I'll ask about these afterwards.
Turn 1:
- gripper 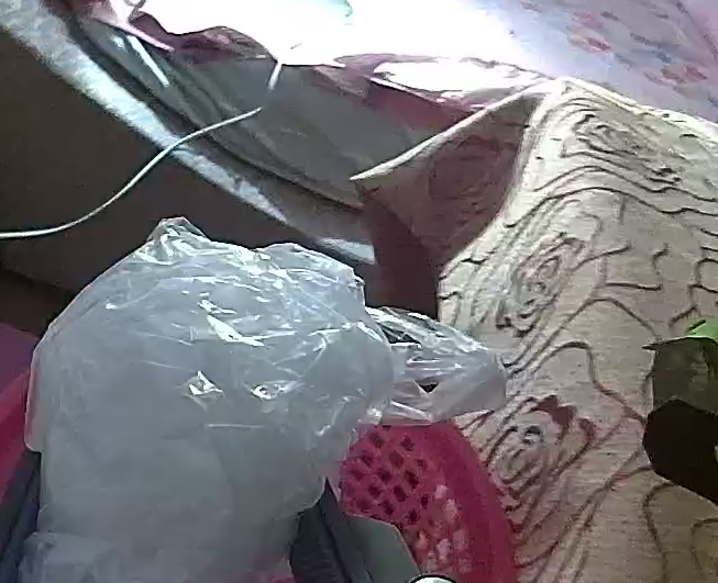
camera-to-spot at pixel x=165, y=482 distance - 0.088 meters
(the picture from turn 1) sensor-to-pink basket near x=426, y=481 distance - 0.278 meters
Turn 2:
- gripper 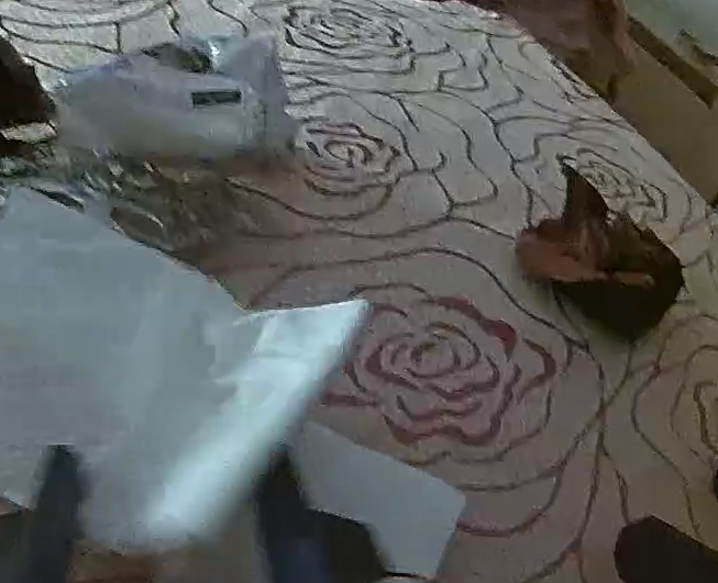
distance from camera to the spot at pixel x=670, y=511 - 0.190 meters
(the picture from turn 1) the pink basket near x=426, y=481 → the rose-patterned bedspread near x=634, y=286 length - 0.120 meters
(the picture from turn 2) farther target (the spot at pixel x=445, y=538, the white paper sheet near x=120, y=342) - the spot at pixel x=445, y=538
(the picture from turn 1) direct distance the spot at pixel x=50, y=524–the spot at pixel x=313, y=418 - 0.041 meters
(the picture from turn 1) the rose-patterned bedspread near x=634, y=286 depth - 0.274 meters
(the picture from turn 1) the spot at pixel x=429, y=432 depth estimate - 0.276 meters
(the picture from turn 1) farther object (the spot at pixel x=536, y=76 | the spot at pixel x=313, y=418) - the spot at pixel x=536, y=76
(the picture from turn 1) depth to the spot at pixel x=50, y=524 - 0.084 meters
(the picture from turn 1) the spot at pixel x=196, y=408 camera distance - 0.094 meters
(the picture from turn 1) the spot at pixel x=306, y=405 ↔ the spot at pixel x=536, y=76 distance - 0.836 meters
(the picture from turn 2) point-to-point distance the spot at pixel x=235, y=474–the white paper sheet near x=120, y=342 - 0.033 meters
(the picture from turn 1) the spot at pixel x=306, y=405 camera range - 0.098 meters
